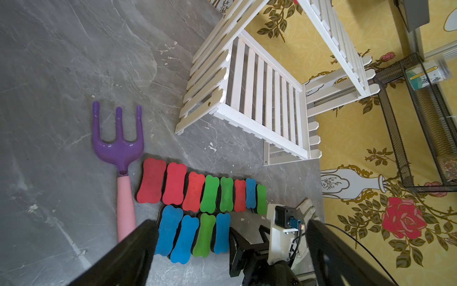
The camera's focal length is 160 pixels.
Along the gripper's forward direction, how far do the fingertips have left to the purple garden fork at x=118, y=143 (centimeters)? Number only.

17.5

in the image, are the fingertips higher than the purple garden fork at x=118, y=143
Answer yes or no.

no

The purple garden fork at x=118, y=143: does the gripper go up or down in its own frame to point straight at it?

down

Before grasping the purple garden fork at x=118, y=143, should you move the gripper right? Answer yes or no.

no

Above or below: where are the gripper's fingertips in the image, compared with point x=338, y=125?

below

